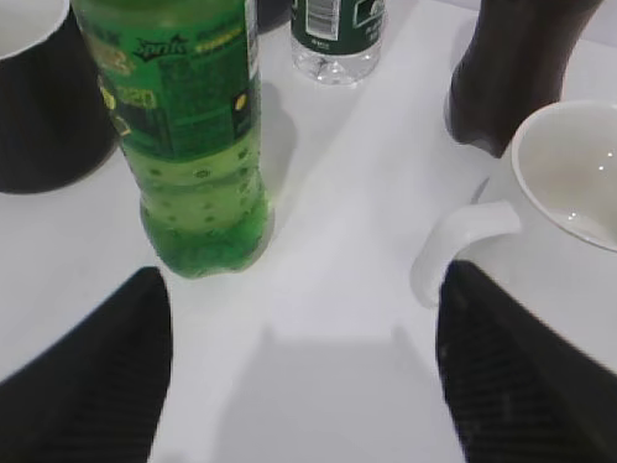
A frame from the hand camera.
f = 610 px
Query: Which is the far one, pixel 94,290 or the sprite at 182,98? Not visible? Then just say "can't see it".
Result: Probably pixel 94,290.
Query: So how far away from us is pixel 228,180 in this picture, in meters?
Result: Depth: 0.239 m.
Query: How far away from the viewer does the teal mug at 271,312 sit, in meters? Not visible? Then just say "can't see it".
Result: can't see it
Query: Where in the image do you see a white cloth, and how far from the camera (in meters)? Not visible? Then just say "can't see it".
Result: can't see it
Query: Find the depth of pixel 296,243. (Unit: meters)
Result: I'd estimate 0.300 m.
